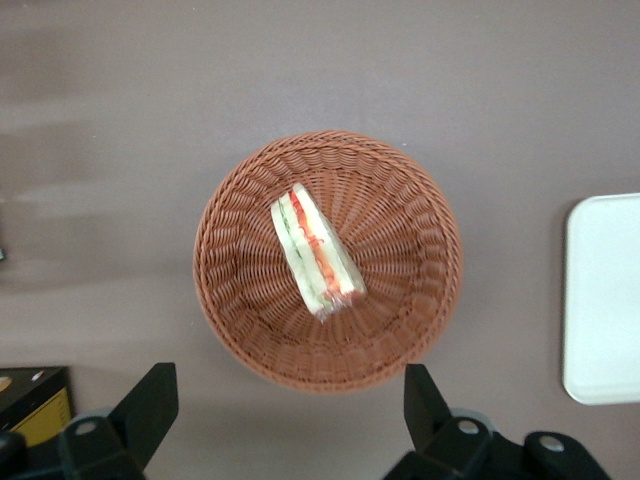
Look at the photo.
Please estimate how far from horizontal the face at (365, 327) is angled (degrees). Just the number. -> 6
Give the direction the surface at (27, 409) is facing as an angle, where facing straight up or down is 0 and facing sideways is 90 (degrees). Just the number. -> 89
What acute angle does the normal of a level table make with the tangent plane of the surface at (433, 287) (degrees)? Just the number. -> 29
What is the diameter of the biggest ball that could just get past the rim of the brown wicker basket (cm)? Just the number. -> 27.3
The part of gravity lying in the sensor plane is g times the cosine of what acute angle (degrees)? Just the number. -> 81
